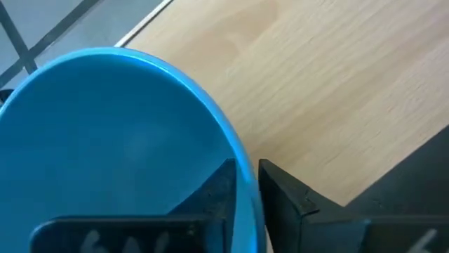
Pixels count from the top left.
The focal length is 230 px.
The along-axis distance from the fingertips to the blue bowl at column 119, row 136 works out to 4.0 centimeters.
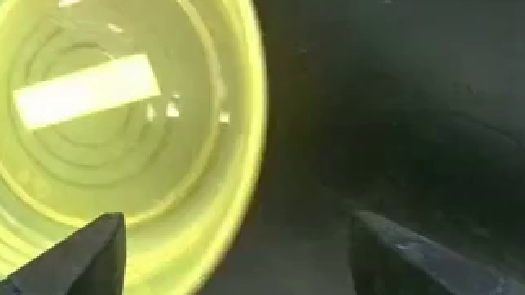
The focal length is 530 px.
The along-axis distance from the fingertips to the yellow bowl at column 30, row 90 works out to 6.3 centimeters.
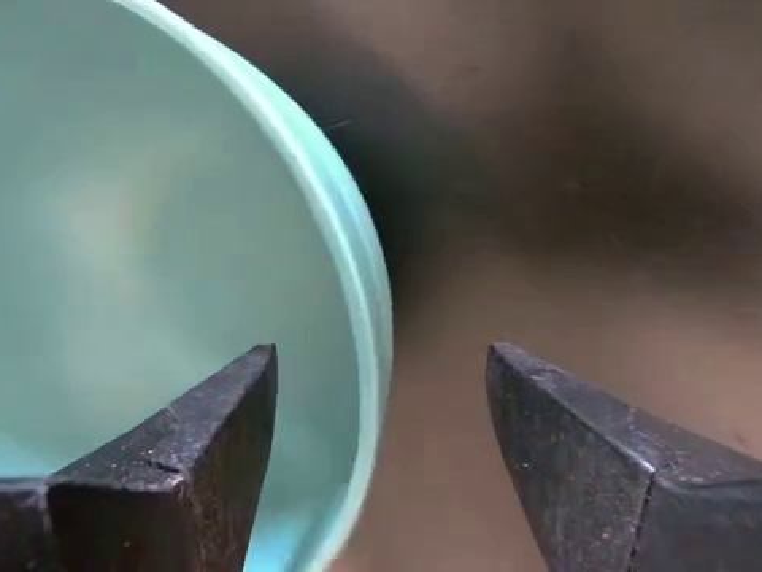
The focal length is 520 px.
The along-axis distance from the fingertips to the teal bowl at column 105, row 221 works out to 6.7 centimeters.
